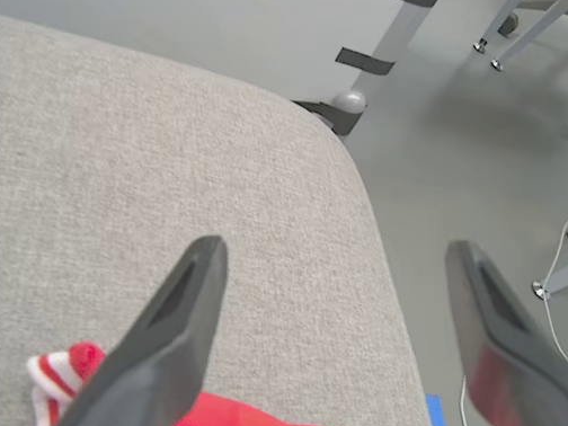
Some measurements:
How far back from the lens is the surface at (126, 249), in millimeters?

About 266 millimeters

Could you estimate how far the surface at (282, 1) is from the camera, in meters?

About 0.550 meters

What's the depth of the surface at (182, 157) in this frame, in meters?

About 0.319 meters

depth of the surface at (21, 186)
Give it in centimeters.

About 26.0 centimeters

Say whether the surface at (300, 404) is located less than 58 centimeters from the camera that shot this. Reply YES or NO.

YES

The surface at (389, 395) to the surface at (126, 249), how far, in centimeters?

About 15.2 centimeters

